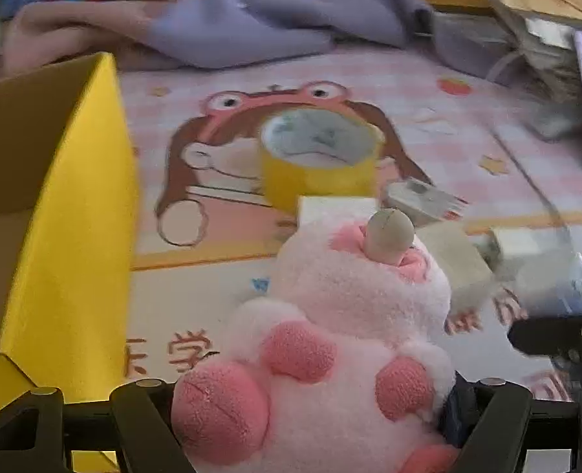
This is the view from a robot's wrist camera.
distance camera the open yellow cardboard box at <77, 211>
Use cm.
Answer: 20 cm.
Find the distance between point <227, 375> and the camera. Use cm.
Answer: 9 cm.
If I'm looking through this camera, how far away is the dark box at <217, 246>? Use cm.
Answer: Dark box not found.
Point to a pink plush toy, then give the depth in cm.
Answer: <342, 334>, 10 cm
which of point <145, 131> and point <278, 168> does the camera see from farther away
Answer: Point <145, 131>.
